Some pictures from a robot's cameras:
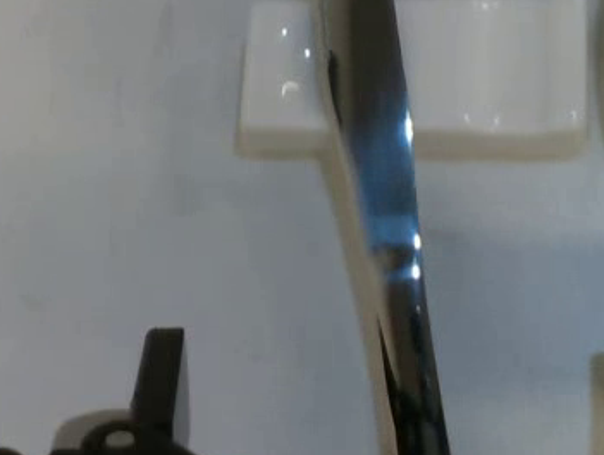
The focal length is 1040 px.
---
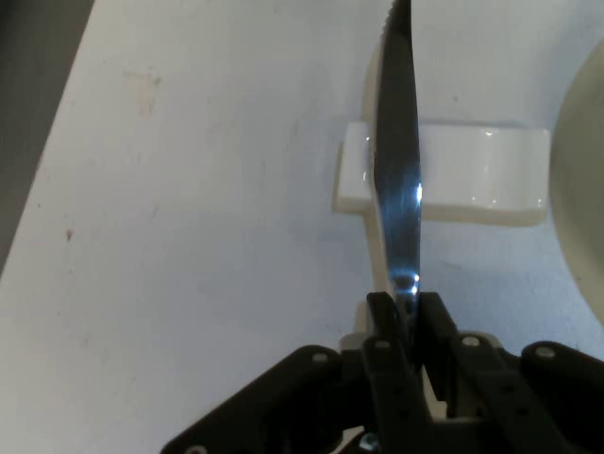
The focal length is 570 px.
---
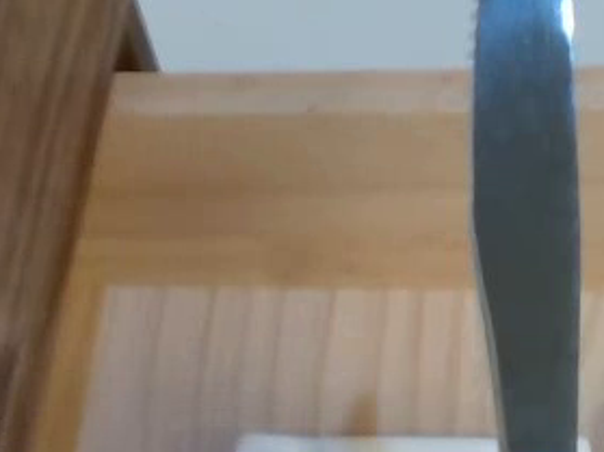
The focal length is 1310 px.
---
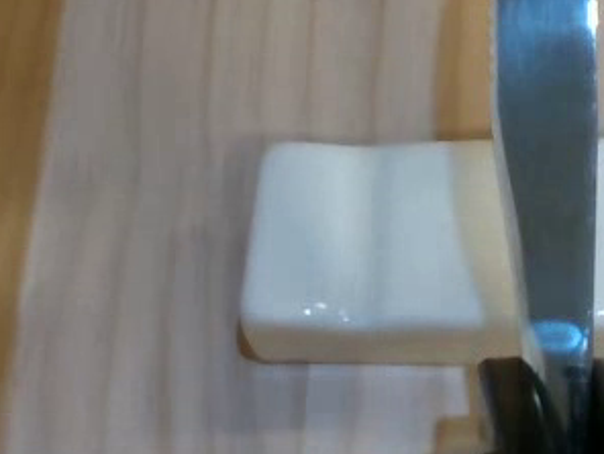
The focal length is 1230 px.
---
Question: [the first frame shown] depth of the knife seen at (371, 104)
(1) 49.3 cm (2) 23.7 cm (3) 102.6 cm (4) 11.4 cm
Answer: (2)

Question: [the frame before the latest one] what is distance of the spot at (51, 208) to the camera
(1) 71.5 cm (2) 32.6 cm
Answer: (2)

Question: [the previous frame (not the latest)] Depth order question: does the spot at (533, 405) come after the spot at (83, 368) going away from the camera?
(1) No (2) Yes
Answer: (1)

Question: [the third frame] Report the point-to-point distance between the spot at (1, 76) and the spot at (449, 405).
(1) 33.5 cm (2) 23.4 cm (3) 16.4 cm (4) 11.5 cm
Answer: (3)

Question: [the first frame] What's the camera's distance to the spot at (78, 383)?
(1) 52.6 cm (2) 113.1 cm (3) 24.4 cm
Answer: (3)

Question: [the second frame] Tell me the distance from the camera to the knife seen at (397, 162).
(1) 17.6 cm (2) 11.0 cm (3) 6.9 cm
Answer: (1)

